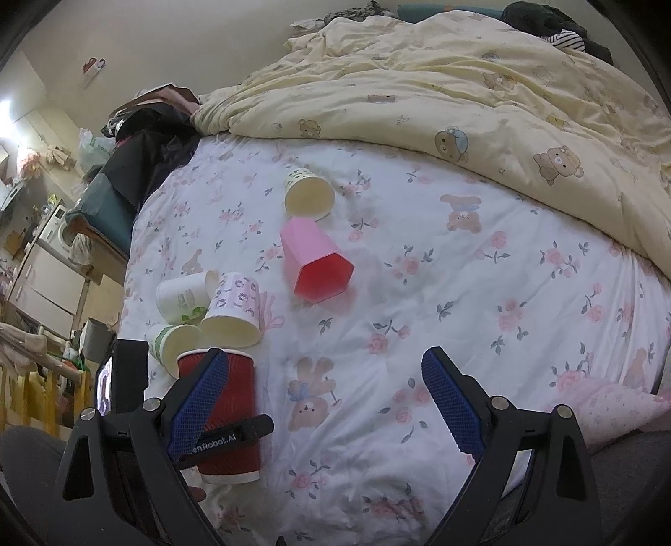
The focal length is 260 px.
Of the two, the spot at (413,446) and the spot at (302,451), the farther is the spot at (302,451).
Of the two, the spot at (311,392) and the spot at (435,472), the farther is the spot at (311,392).
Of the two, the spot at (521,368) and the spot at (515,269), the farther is the spot at (515,269).
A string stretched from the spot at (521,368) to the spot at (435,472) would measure 4 inches.
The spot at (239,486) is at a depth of 8 inches.
